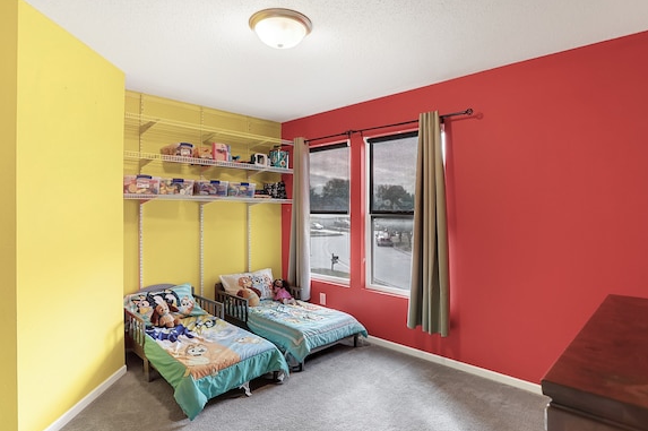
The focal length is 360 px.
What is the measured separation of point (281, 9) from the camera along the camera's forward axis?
209cm

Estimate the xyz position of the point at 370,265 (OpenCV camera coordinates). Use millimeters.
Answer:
(509, 548, 3994)

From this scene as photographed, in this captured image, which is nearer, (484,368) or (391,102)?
(484,368)

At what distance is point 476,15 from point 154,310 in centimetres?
338

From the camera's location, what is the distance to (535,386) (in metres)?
2.81

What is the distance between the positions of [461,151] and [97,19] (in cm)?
284

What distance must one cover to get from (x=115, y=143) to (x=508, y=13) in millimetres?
2944

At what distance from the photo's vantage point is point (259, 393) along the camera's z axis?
2800 millimetres

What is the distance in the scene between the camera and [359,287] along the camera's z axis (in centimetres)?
402

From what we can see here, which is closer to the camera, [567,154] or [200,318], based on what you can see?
[567,154]

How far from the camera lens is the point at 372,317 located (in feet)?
12.8

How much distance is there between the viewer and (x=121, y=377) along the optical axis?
2.99m

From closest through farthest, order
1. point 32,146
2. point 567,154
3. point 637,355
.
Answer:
point 637,355 → point 32,146 → point 567,154

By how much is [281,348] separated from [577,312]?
2371 mm

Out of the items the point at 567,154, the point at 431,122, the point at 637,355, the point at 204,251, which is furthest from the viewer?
the point at 204,251

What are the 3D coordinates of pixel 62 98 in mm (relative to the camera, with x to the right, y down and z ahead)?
(-1697, -756, 2352)

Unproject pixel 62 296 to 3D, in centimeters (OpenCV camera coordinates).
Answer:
(-172, 54, 237)

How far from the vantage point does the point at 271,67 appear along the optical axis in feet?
9.72

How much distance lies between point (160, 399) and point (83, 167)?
5.81 feet

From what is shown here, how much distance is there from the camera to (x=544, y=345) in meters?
2.78

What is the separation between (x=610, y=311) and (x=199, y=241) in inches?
151

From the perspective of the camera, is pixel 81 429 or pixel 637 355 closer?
pixel 637 355

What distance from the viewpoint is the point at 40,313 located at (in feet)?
7.14
